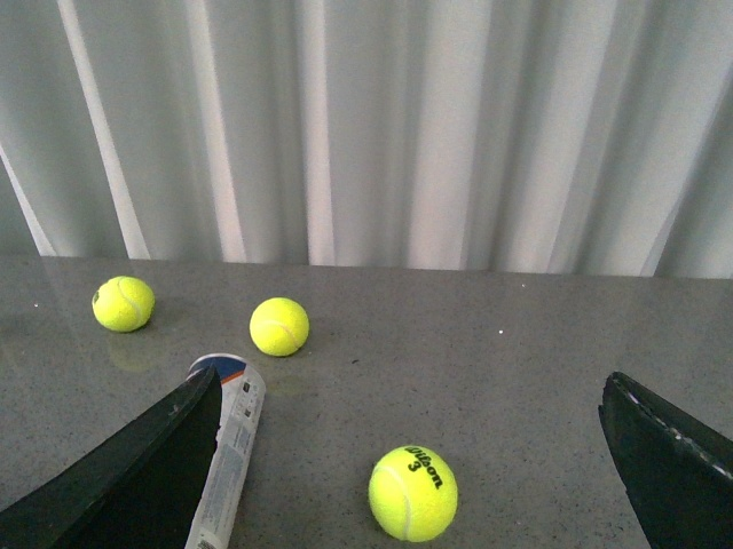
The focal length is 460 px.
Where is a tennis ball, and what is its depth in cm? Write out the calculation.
Location: (412, 493)
Opposite edges: (368, 494), (457, 494)
Apparent span = 457 - 368 = 89 px
Real span ≈ 6.6 cm
Depth = focal length × real span / apparent span = 460 × 6.6 / 89 = 34.1 cm
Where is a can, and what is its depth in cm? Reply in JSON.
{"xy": [227, 439], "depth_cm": 35.1}
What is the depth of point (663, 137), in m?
0.627
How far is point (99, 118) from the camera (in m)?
0.596
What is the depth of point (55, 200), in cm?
67.3
